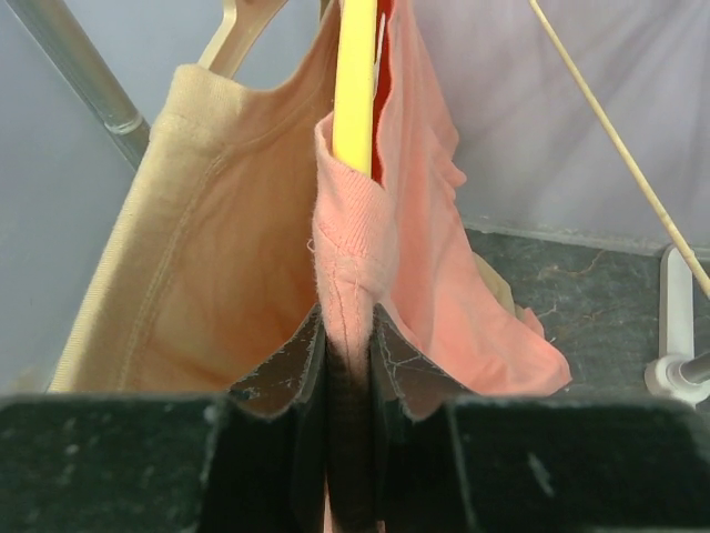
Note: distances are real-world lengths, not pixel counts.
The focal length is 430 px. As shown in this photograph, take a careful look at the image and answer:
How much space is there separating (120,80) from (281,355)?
26.34 inches

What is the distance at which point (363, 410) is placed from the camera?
104 mm

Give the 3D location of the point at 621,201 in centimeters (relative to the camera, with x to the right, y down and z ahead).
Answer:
(33.2, -8.2, 53.4)

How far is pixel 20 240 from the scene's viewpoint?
56.8 cm

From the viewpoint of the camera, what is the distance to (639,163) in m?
0.479

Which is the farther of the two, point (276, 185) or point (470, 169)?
point (470, 169)

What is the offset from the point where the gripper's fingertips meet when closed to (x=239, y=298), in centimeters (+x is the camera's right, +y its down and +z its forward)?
(-5.1, -0.3, 4.7)

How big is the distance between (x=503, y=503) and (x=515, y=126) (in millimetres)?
509

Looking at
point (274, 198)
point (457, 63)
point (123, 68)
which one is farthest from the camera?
point (123, 68)

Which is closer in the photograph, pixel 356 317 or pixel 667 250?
pixel 356 317

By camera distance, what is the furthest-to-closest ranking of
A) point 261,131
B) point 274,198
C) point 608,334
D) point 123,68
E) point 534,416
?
point 123,68 → point 608,334 → point 274,198 → point 261,131 → point 534,416

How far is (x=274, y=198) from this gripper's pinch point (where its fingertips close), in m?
0.078

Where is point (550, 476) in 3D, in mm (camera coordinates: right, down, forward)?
(14, 15, 31)

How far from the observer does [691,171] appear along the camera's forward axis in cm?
47.4

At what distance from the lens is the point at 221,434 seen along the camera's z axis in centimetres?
3.4

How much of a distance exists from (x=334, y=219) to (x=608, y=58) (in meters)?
0.398

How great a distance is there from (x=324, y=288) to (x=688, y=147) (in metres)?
0.504

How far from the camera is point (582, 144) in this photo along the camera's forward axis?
0.477 meters

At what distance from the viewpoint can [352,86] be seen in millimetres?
143

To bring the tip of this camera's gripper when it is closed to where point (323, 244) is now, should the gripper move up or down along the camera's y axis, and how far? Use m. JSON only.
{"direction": "up", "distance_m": 0.023}

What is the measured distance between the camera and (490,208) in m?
0.604

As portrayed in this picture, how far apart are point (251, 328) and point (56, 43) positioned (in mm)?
168

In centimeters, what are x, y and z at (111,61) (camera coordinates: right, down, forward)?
(-33.3, -28.2, 58.6)

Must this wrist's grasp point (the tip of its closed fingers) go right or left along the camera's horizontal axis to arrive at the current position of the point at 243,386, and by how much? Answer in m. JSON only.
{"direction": "left", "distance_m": 0.019}

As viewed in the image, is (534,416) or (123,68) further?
(123,68)

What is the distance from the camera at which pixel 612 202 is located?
53.9cm

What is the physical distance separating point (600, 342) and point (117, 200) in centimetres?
75.6
